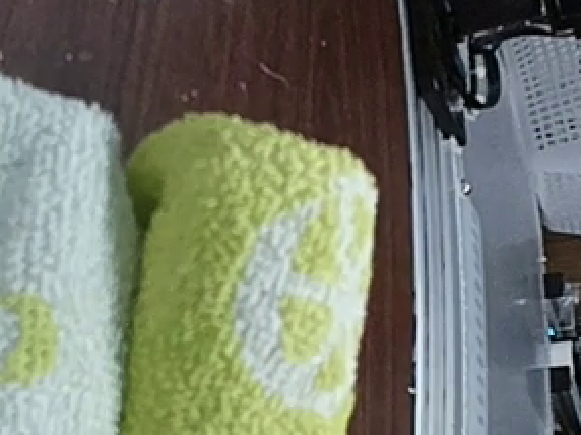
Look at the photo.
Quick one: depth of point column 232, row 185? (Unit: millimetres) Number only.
84
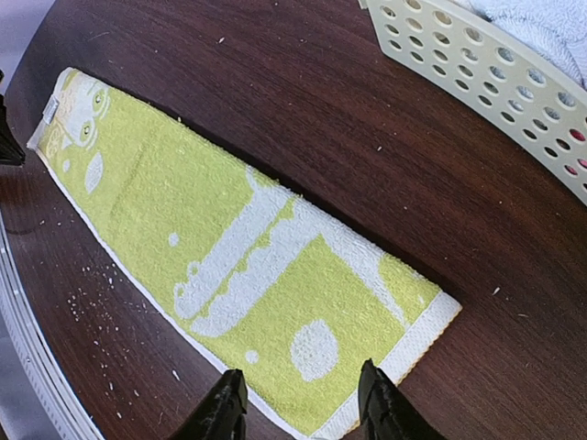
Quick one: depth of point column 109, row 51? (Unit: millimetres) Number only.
281
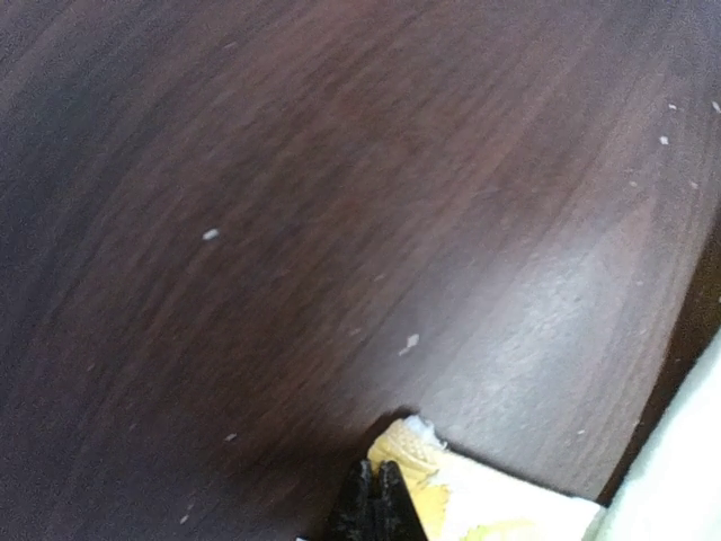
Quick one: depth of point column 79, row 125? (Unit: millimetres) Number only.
81
